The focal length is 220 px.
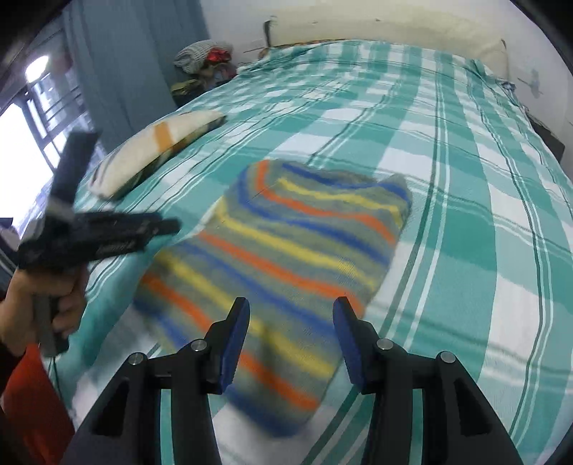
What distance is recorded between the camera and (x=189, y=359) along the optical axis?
0.219 feet

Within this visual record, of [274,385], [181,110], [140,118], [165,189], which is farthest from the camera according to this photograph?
[140,118]

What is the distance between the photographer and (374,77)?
68.7 cm

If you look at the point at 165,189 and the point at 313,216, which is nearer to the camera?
the point at 313,216

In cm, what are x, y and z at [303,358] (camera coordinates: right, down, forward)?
(1.0, 7.8, 13.9)

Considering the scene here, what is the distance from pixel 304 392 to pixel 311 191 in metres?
0.200

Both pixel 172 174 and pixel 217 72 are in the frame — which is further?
pixel 217 72

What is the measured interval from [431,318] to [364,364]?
4.17 inches

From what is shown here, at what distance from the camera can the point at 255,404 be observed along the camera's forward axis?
124 millimetres

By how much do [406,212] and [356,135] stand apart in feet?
0.672

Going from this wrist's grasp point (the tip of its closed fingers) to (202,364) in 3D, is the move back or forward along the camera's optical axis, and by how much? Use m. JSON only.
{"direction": "back", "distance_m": 0.061}

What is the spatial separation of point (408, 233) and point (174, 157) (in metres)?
0.479

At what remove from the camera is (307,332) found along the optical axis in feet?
0.487

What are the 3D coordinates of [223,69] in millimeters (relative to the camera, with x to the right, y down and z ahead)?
(-611, -1652, 1500)

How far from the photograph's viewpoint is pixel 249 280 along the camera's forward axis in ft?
0.598

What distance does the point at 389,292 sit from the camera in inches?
6.27

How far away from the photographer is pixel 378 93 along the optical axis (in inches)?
21.25

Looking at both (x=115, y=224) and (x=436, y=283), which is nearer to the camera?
(x=436, y=283)

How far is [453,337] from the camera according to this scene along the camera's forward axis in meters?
0.120

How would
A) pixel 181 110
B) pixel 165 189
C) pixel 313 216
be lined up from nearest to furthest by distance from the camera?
pixel 313 216 → pixel 165 189 → pixel 181 110

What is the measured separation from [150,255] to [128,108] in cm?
183.1

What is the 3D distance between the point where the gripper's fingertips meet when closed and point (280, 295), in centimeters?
4.0

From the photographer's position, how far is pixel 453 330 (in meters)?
0.123

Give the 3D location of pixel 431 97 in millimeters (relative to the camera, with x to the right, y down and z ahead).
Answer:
(486, -512, 507)

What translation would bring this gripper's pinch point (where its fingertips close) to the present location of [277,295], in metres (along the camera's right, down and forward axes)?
(-0.010, 0.002, 0.040)

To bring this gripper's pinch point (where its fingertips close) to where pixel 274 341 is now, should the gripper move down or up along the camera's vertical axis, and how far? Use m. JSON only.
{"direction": "down", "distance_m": 0.032}

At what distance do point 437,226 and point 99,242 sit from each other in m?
0.294
